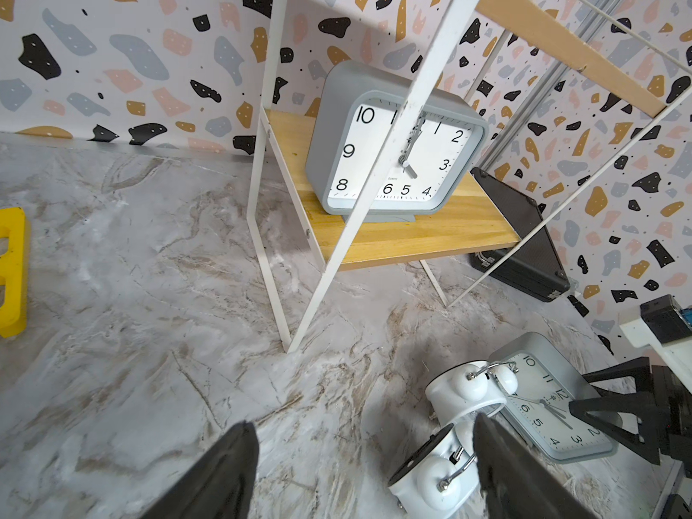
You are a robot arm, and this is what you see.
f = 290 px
Prompt: So how far away from us is the point at [662, 84] in this picture?
a: 0.53 metres
b: 0.26 metres
Response: a: 0.53 metres

Prompt: Does the point at [608, 65] lie farther from the camera than the point at [318, 439]?
a: Yes
b: No
Response: b: No

Prompt: Could you check if the point at [227, 181] is closer to the camera than 0.21 metres?
a: Yes
b: No
Response: b: No

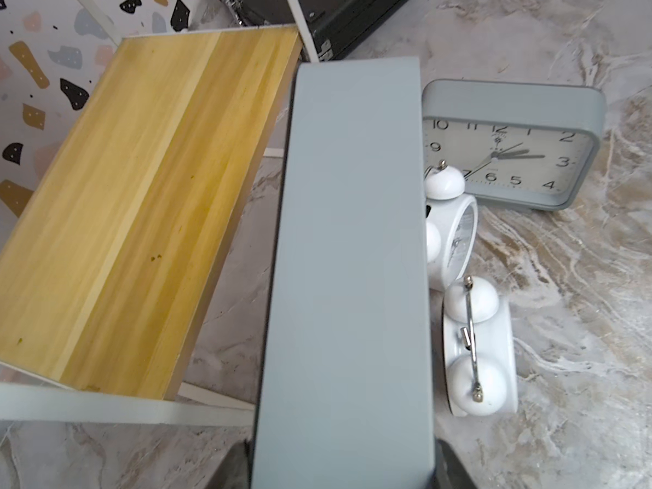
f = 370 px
Prompt: So how far away from us is the point at [381, 171] in this picture?
a: 0.10 metres
b: 0.05 metres
Response: a: 0.10 metres

Prompt: Does the point at [512, 105] lie farther from the camera than the point at [504, 201]?
a: No
b: Yes
Response: a: No

Prompt: Could you check if the point at [598, 325] is closer to the camera than 0.6 metres?
a: No
b: Yes
Response: b: Yes

